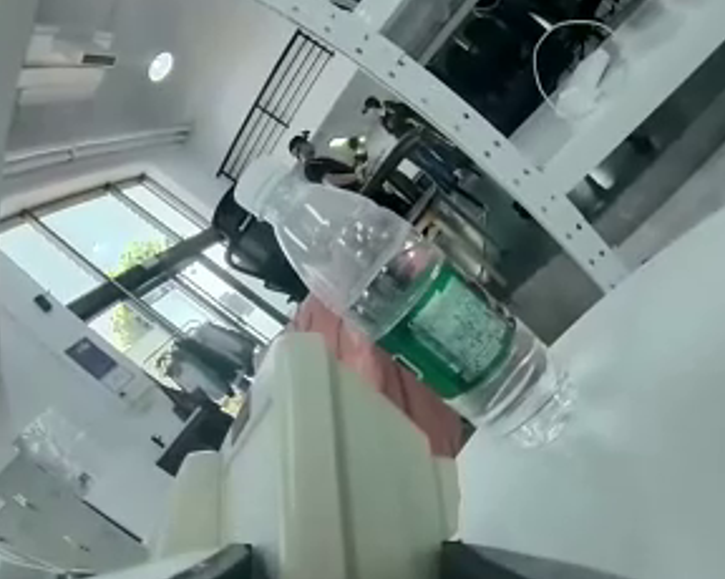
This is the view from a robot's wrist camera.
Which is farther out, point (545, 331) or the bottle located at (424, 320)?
Point (545, 331).
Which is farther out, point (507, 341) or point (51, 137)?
Point (51, 137).
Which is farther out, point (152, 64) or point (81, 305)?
Point (152, 64).
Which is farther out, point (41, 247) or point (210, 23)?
Point (210, 23).
